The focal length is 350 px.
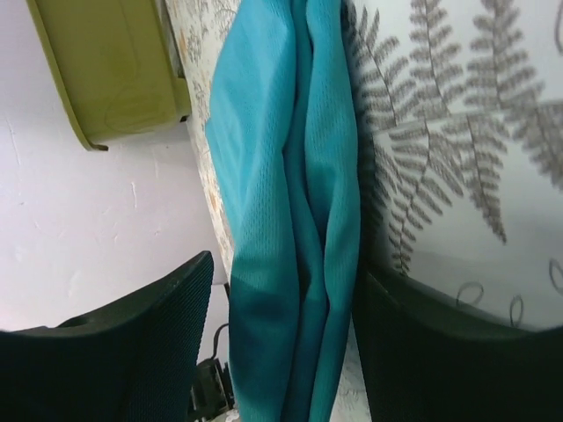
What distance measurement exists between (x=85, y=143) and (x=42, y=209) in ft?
0.97

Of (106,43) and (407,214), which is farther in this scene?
(106,43)

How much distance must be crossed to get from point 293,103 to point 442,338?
8.5 cm

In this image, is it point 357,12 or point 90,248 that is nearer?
point 357,12

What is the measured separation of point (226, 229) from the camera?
0.56 m

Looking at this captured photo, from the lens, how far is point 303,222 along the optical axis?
12.1cm

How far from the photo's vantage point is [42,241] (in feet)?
2.30

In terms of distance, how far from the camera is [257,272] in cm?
12.1

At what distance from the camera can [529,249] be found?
2.80 inches

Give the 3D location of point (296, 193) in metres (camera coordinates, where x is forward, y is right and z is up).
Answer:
(0.121, 0.005, 0.007)

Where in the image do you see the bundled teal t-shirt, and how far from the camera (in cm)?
(290, 220), 12.0 cm

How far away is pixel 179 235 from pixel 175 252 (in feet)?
0.14

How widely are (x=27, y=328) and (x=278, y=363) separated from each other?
81.5cm

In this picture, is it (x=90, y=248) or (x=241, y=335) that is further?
(x=90, y=248)

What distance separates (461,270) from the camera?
91mm

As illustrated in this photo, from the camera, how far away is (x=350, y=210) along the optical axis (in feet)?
0.38

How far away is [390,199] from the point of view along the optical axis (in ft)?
0.37

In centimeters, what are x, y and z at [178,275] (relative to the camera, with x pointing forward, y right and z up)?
(11.5, -3.5, -2.0)

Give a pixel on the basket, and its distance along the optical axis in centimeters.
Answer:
(114, 70), 47.4 centimeters
